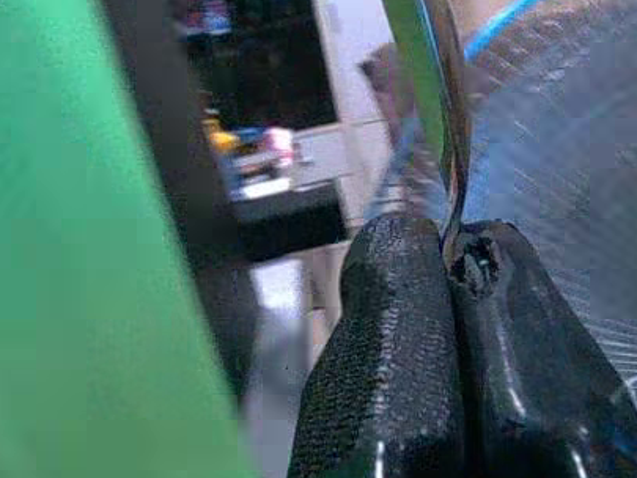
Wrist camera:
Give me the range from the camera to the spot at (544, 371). approximately 0.060 metres
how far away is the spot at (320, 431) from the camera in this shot approximately 0.064 metres
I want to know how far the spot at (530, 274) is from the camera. approximately 0.075 metres
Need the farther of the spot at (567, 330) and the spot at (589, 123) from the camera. the spot at (589, 123)
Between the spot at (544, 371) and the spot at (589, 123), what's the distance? approximately 0.221 metres
